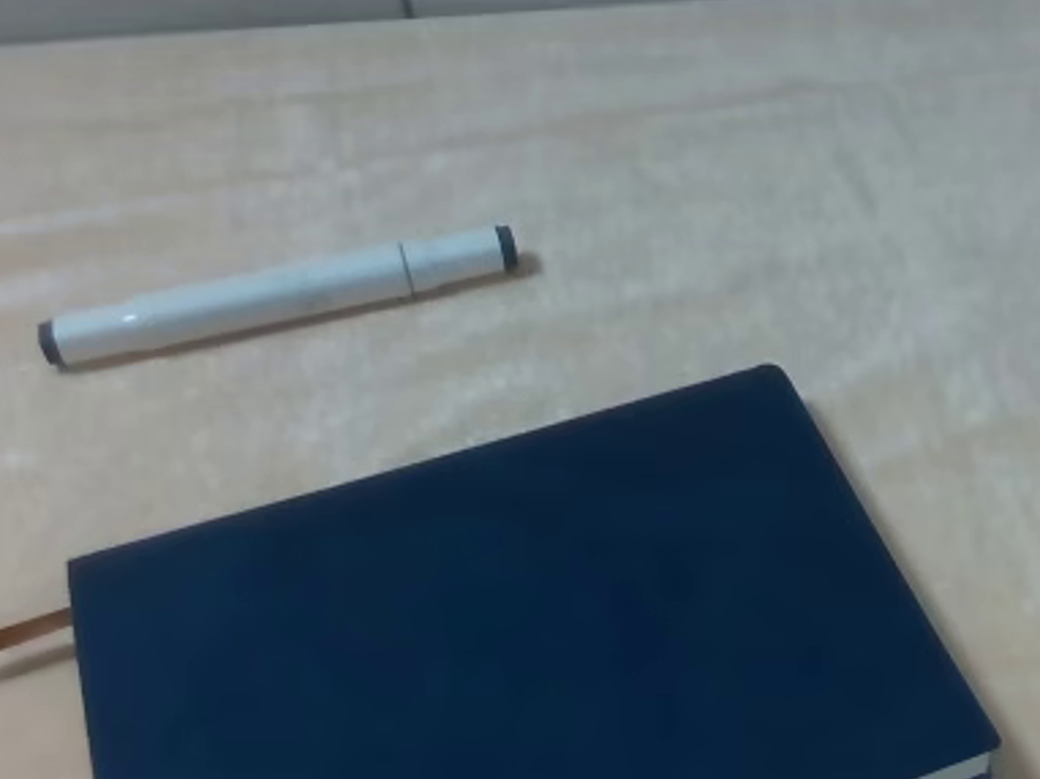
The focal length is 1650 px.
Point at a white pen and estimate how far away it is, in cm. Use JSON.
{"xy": [281, 295], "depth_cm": 52.4}
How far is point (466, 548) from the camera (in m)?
0.45
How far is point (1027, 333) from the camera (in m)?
0.53
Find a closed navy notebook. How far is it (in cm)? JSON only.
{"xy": [529, 674], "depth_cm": 42.1}
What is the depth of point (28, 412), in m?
0.51
